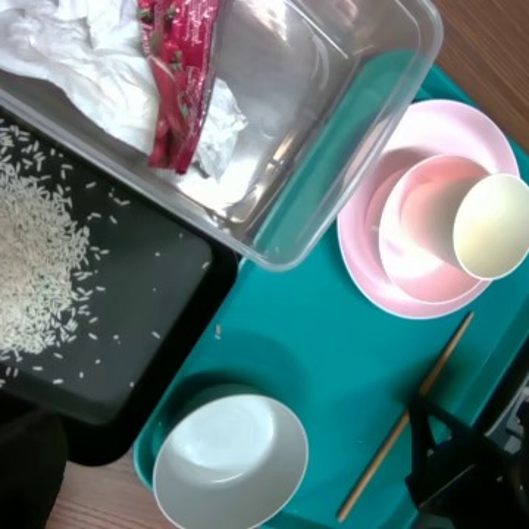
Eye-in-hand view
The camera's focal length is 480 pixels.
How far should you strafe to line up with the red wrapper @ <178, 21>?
It comes to 2.7 in left.
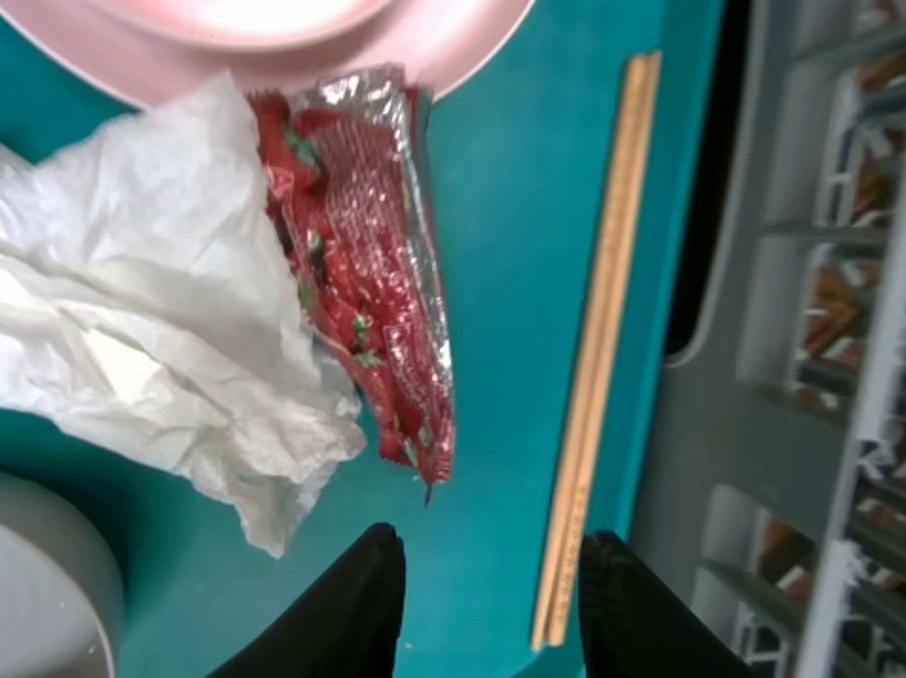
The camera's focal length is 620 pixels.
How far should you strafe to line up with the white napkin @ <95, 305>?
It comes to 4.4 in left.
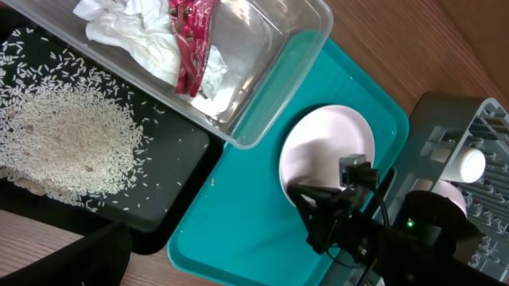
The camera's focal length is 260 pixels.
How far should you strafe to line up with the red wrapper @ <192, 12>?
It comes to 2.8 in left.
